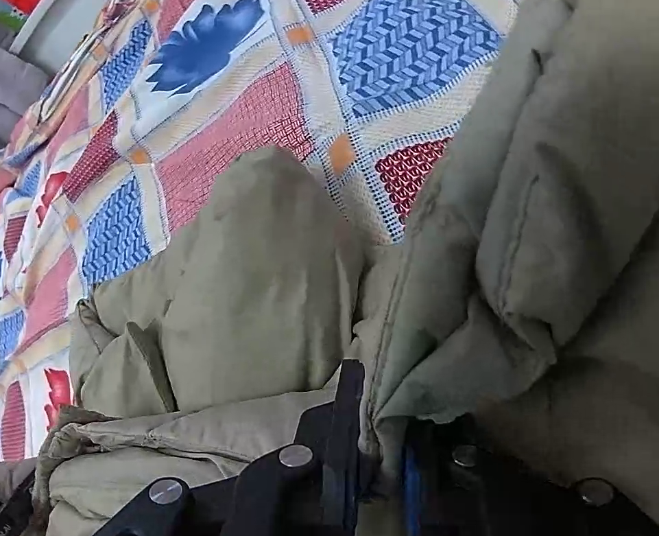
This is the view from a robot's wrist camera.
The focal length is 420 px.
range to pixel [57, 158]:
18.5 in
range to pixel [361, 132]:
8.6 in
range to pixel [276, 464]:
3.1 in
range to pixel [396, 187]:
7.8 in
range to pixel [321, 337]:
5.9 in
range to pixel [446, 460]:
3.0 in
